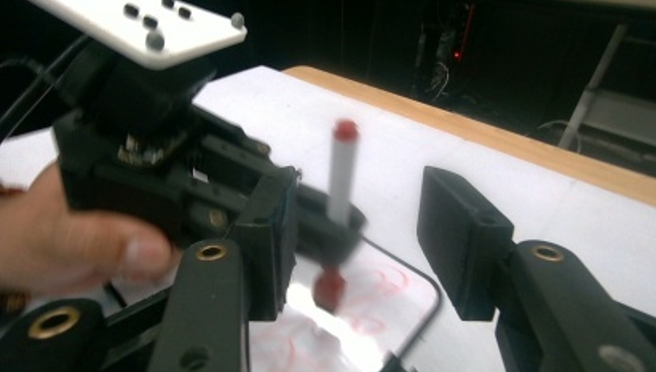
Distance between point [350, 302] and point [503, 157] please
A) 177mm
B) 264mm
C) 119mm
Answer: B) 264mm
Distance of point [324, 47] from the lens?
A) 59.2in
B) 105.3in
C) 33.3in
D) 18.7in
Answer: A) 59.2in
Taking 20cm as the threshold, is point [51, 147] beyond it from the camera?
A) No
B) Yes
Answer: B) Yes
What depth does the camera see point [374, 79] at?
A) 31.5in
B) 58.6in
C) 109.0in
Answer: B) 58.6in
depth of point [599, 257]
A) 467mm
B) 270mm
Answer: B) 270mm
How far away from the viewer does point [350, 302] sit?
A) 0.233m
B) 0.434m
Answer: A) 0.233m
